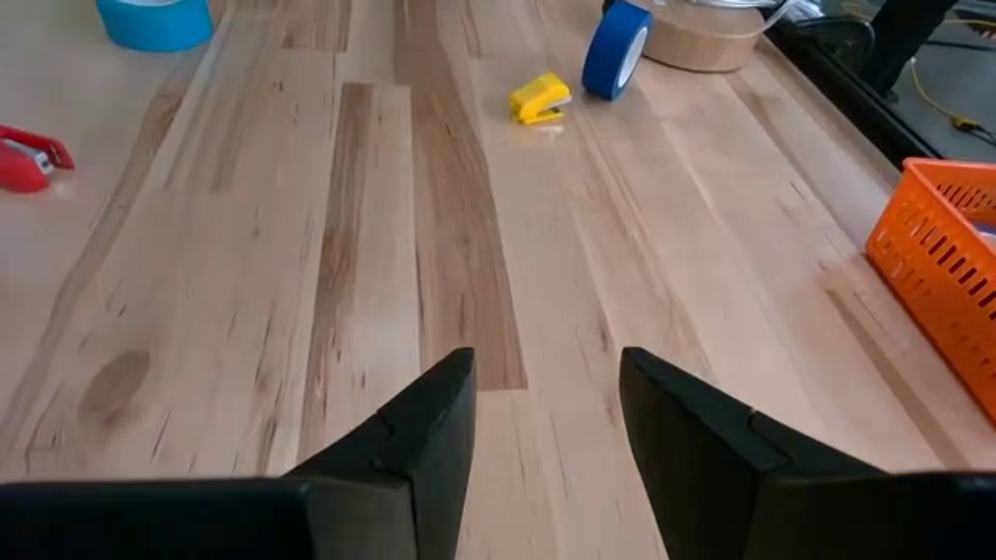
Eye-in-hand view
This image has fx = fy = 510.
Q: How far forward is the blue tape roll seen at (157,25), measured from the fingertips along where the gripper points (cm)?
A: 25.1 cm
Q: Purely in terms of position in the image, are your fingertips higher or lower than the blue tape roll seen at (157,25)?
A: Lower
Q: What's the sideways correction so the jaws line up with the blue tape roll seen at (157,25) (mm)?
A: Left 230 mm
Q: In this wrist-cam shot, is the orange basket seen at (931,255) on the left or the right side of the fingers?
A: Right
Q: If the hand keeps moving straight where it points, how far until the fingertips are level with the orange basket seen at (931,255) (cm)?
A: 15.6 cm
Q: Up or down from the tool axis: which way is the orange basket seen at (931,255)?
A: Down
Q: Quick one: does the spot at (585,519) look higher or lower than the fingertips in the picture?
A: Lower
